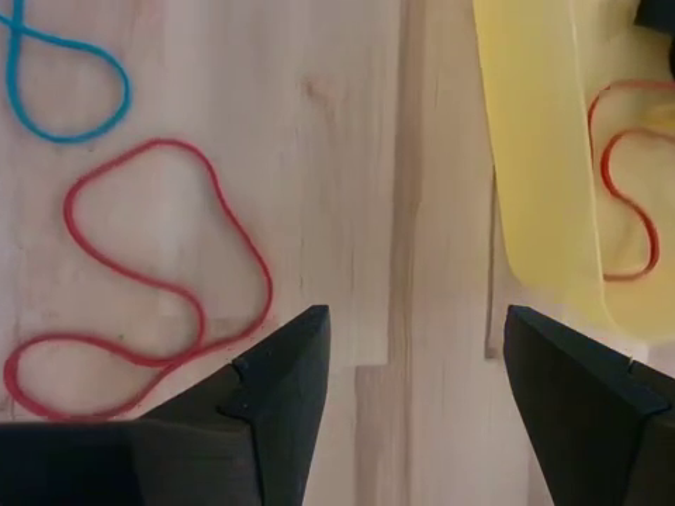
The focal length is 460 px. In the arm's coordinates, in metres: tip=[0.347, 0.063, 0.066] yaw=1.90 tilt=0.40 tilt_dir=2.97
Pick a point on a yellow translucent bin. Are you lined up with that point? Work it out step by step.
Yellow translucent bin: pixel (561, 47)
Spot straight below the gripper: (371, 297)
Gap right in the picture ≈ 0.046 m
Gap up in the picture ≈ 0.080 m
Picture right, in the arm's axes = (cos(yaw), sin(yaw)) = (cos(1.90), sin(1.90)) = (-0.323, 0.946)
Picture up, in the arm's axes = (-sin(yaw), cos(yaw)) = (-0.946, -0.323)
Move = gap right × picture right + gap up × picture up = 0.046 × (-0.323, 0.946) + 0.080 × (-0.946, -0.323) = (-0.091, 0.018) m
Target = tip + move = (0.347, 0.063) + (-0.091, 0.018) = (0.256, 0.081) m
Distance to move = √((-0.091)² + 0.018²) = 0.093 m
Lined up (within 0.02 m)? 0.093 ≥ 0.02, so no
